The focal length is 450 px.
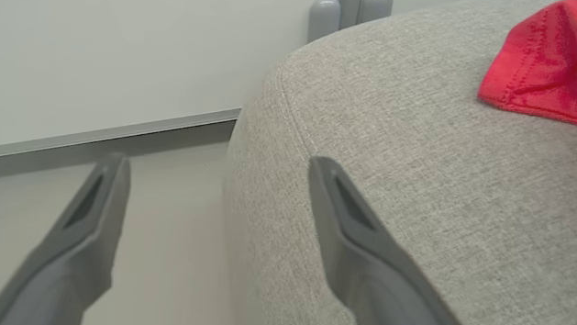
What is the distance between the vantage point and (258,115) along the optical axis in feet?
0.969

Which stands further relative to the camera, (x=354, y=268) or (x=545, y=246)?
(x=545, y=246)

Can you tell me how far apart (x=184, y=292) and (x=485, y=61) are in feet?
1.339

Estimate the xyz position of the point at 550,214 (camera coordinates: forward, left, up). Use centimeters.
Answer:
(19.0, -9.7, -1.9)

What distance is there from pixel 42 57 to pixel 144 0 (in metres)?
0.146

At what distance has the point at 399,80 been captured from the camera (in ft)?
0.840

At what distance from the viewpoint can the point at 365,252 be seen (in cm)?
8.4

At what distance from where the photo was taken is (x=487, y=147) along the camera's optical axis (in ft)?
0.706

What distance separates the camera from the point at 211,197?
0.627m

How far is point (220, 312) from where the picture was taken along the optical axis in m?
0.515

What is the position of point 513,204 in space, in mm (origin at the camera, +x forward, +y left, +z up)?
(195, -86, -16)

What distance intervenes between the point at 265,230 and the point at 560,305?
0.133 metres

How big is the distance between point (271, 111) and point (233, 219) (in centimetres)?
8.0

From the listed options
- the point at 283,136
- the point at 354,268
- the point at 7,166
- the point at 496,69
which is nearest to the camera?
the point at 354,268

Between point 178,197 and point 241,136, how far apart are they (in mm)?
341

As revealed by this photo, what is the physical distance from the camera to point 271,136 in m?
0.273

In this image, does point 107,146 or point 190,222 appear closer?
point 190,222

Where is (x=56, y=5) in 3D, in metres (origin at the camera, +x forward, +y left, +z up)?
(0.465, 0.262, 0.178)

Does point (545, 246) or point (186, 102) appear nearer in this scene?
point (545, 246)

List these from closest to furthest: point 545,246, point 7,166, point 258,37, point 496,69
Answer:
point 545,246, point 496,69, point 258,37, point 7,166

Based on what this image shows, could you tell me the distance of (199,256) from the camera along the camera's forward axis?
56.3cm

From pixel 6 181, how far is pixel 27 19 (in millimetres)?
285

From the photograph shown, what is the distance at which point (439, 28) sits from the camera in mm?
290
